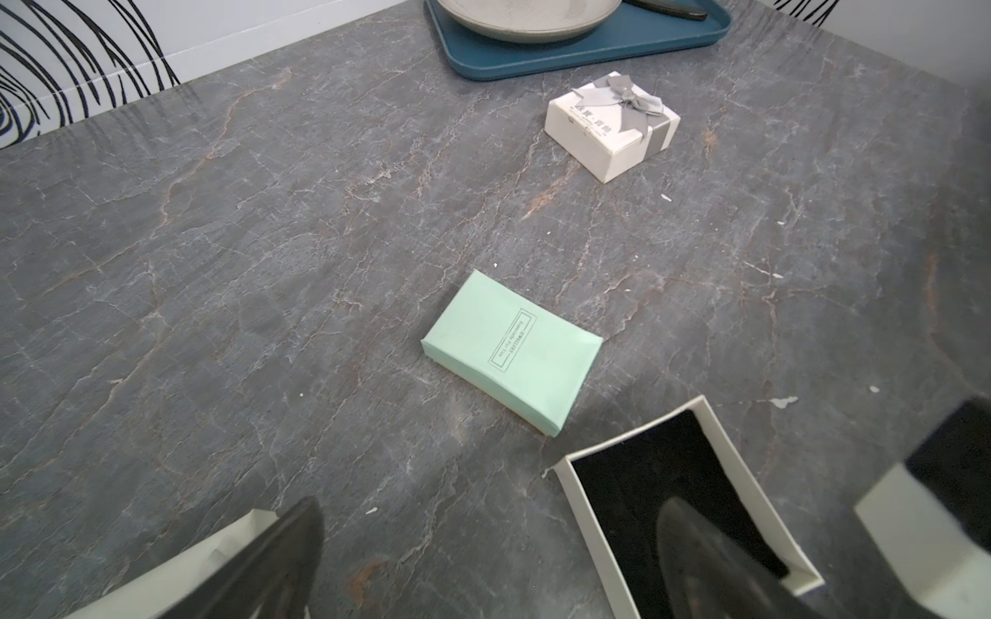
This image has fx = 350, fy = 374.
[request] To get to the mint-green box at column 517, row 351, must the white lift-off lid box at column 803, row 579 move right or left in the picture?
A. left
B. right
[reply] A
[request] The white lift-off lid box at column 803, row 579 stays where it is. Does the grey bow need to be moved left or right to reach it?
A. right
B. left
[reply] A
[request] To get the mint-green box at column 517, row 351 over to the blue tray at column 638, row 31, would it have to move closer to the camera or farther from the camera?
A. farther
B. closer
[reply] A
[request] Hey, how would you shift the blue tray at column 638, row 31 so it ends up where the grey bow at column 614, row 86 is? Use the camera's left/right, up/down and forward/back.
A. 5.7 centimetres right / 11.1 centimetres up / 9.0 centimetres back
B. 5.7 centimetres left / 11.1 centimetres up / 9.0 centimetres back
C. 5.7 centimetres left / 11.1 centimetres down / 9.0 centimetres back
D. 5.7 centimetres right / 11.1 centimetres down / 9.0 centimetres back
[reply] C
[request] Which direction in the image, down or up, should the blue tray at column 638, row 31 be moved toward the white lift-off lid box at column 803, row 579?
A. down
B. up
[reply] A
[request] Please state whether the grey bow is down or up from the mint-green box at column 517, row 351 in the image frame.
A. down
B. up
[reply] B
